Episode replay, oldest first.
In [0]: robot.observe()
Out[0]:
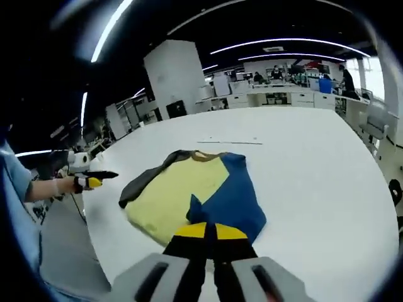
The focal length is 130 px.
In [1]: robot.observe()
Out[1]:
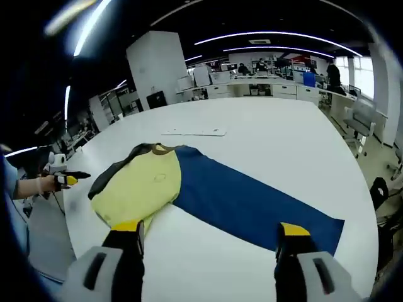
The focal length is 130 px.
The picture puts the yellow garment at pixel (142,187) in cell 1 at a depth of 29 cm.
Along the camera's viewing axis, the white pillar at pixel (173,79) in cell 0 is 244 cm out.
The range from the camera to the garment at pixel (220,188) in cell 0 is 28 cm.
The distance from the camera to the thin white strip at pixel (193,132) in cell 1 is 49 cm.
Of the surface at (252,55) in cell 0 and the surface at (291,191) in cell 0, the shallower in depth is the surface at (291,191) in cell 0.
